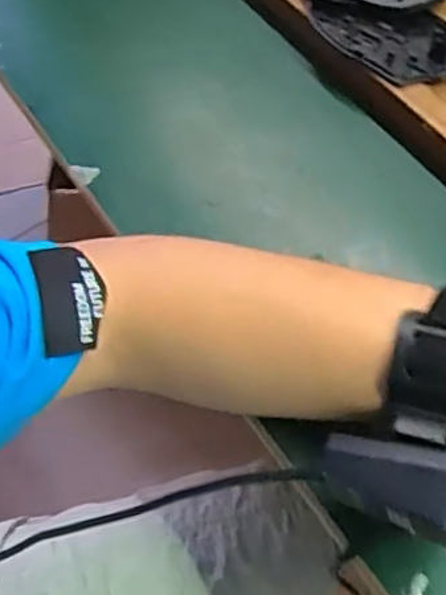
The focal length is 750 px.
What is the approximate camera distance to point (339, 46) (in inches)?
18.19

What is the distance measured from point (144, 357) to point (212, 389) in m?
0.03

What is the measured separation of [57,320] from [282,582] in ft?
0.83

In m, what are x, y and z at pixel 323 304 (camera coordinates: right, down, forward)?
(0.045, 0.003, 0.331)

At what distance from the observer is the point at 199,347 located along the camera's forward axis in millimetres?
341

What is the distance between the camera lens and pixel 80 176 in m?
0.46

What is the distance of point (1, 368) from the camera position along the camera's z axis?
30.5 centimetres

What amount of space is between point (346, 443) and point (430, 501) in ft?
0.14

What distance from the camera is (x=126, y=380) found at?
1.187 feet

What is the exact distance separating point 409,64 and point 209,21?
156 mm

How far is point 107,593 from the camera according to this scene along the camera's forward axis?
48.1 cm

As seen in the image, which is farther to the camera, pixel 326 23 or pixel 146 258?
pixel 326 23

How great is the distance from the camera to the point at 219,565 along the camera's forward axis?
1.602ft

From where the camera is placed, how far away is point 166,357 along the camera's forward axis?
347mm

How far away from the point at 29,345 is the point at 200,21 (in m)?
0.31

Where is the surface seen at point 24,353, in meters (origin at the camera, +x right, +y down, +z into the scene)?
(-0.078, 0.021, 0.311)

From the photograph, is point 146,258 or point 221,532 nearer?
point 146,258

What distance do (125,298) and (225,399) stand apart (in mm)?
67

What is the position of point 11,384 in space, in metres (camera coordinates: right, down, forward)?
(-0.082, 0.032, 0.307)

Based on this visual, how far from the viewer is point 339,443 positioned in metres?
0.32
